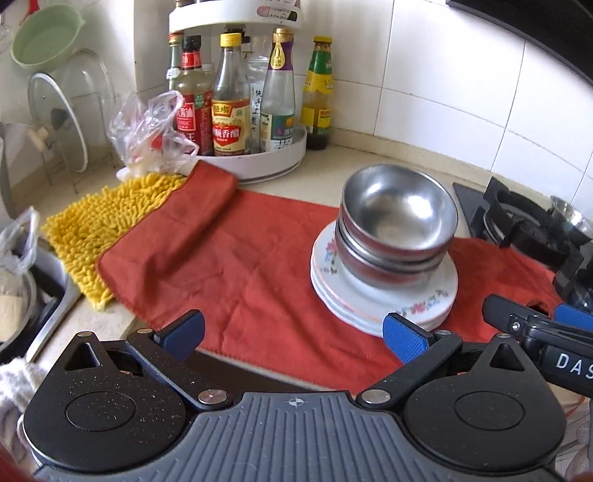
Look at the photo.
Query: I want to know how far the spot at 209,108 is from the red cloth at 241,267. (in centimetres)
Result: Roughly 27.1 centimetres.
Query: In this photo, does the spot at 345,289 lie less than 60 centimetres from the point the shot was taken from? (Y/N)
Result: Y.
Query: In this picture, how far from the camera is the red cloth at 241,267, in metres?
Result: Approximately 0.316 metres.
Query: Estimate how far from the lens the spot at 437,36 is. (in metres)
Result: 0.406 metres from the camera.
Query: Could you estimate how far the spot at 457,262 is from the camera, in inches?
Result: It's roughly 13.9 inches from the lens.
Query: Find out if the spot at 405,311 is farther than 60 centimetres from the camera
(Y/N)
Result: N.
